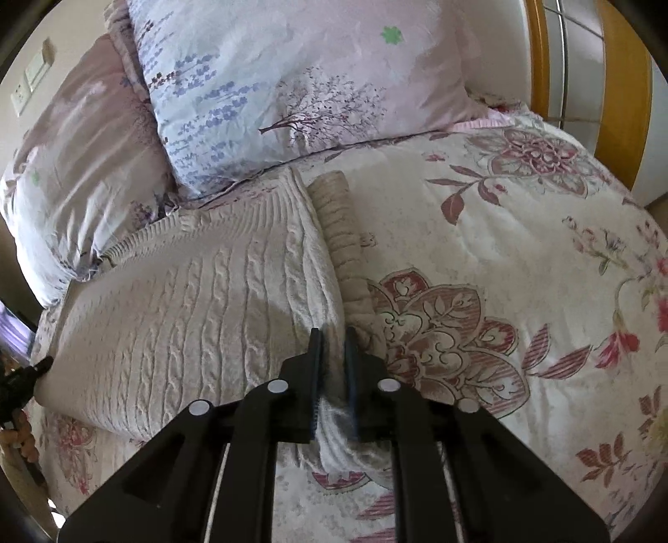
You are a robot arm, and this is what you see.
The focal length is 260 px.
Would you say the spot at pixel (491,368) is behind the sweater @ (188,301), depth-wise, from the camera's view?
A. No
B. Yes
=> A.
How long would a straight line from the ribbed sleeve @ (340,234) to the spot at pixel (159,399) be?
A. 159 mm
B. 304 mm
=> A.
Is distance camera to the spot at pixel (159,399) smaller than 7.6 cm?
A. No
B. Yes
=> A.
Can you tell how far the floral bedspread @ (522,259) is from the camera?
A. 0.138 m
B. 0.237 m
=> A.
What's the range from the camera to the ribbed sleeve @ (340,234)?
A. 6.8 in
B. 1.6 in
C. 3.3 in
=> A.
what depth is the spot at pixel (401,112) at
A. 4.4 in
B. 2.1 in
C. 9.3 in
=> C.
